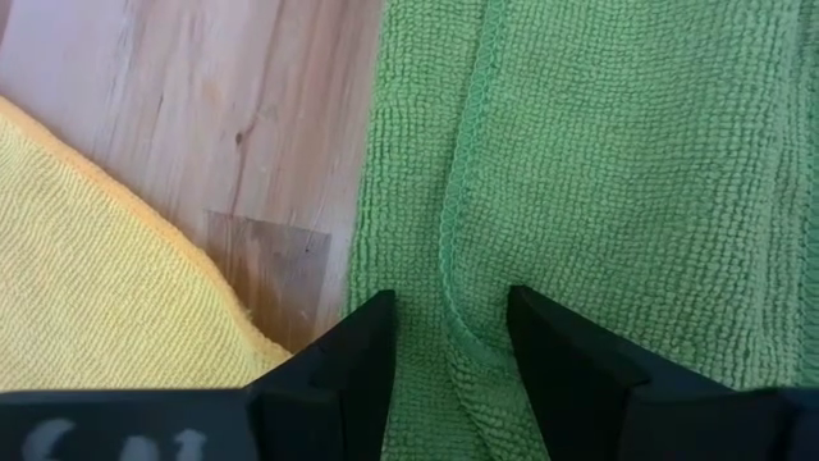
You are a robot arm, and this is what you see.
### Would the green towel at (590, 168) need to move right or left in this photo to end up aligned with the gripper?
left

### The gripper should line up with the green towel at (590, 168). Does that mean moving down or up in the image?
up

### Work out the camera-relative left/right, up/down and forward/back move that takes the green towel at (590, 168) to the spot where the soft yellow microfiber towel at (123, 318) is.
5.1 inches left, 1.6 inches down and 0.5 inches forward

